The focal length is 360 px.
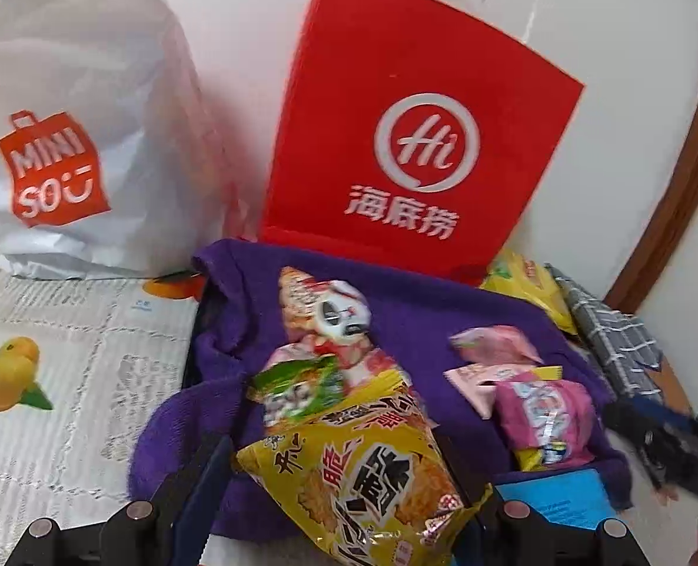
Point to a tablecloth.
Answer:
(10,437)

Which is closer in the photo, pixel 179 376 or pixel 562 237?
pixel 179 376

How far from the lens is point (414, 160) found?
27.5 centimetres

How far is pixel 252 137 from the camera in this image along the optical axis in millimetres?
350

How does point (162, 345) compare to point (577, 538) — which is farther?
point (162, 345)

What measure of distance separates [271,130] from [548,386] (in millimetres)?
340

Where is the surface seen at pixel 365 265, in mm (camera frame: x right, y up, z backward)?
(14, 16, -316)

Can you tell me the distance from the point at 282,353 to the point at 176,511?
0.495ft

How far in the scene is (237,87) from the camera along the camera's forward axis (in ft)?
1.040

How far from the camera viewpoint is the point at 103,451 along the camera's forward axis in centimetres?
14.7

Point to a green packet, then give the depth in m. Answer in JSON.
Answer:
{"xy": [298, 390], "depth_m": 0.165}

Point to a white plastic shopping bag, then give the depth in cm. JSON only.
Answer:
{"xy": [57, 114], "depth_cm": 15.2}

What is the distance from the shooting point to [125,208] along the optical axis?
0.216 m

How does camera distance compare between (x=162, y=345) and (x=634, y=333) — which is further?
(x=634, y=333)

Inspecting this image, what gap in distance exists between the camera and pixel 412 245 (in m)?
0.320

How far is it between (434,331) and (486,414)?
10.7cm

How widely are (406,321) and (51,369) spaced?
288 mm

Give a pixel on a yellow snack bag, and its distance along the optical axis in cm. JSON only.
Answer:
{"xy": [369, 502], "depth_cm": 7.5}

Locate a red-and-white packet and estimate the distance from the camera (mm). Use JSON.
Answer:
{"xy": [333, 325], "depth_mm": 201}

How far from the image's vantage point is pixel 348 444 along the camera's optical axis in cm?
8.6

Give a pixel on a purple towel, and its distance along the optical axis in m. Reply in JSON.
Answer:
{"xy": [392, 314], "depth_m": 0.322}

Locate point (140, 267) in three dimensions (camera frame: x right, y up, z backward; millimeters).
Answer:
(-167, 19, -258)

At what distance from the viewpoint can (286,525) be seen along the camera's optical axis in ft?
0.439
